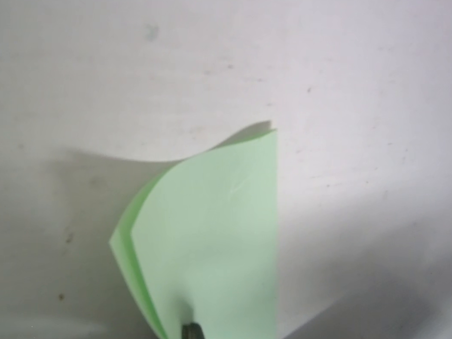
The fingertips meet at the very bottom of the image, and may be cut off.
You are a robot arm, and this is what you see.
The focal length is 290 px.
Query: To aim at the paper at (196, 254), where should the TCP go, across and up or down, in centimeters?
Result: Right: 0.3 cm, up: 2.7 cm.
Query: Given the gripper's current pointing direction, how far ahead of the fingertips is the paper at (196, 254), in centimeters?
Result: 0.6 cm.
